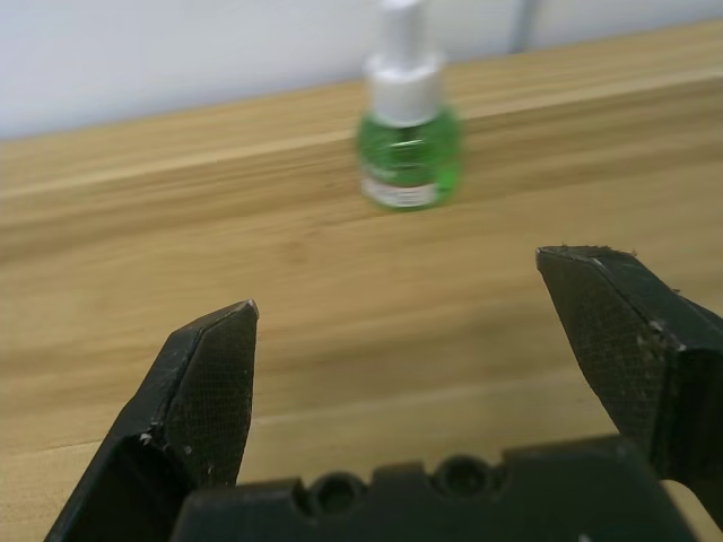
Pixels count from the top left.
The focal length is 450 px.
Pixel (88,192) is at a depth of 200 mm.
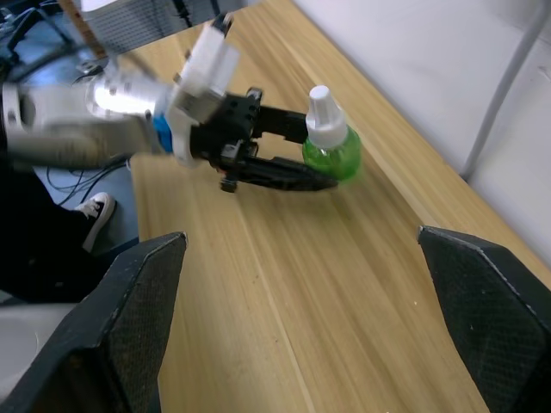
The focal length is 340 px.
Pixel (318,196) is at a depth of 305 mm.
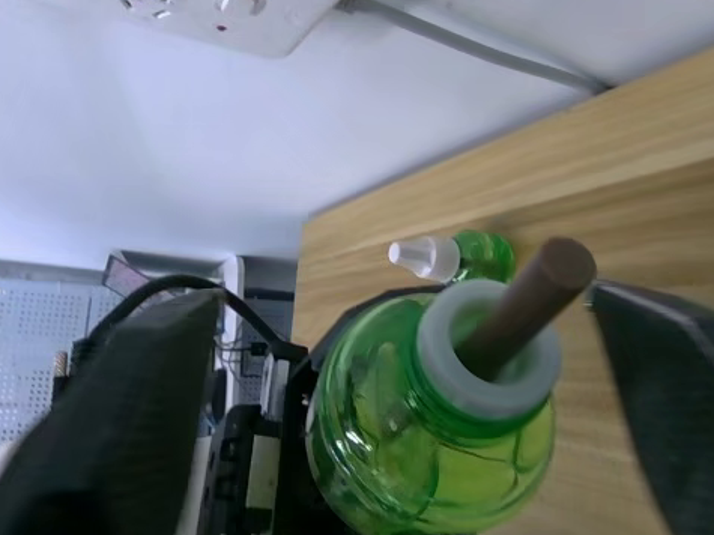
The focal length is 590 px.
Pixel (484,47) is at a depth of 308 mm.
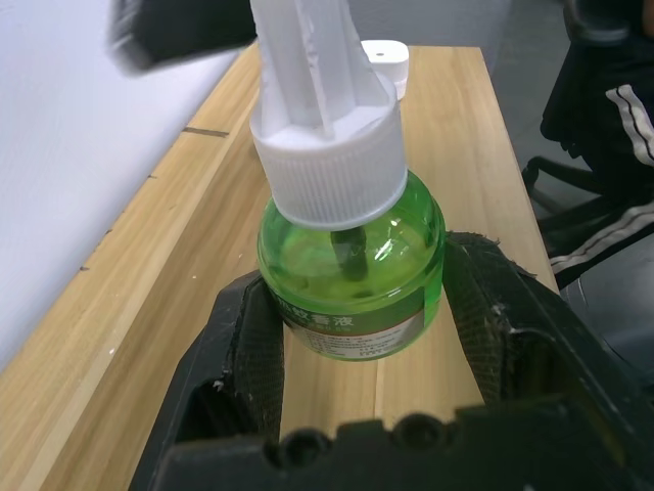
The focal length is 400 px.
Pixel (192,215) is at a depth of 263 mm.
